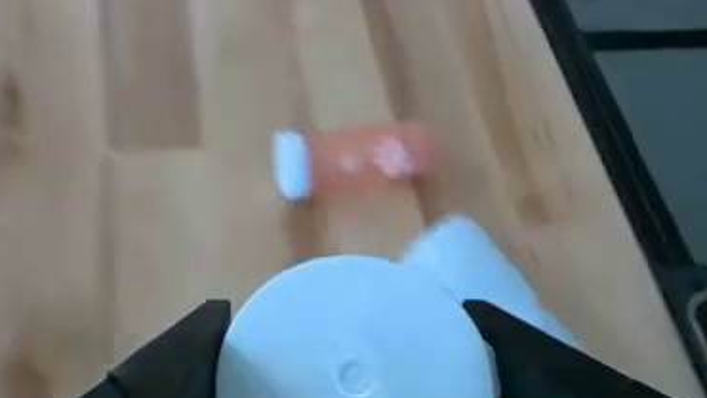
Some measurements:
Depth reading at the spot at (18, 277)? 21.8 cm.
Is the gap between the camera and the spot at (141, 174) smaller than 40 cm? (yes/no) Yes.
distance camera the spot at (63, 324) 21.2 cm.
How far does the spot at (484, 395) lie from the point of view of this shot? 8.5 cm.
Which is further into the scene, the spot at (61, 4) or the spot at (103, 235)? The spot at (61, 4).
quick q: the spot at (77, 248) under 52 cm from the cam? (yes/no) Yes.
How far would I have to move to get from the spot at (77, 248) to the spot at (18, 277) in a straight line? 2.3 cm.
